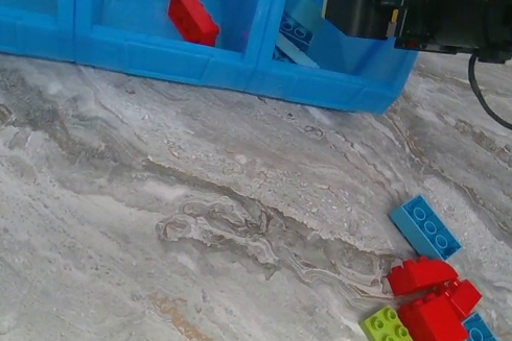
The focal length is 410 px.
Say the lime green brick @ <386, 332> is blown leftward. Does it drift toward the middle or the edge of the image? The middle.
If this photo were printed on thin paper and viewed from the front, which side would the light blue brick @ <416, 219> be on, right or left? Right.
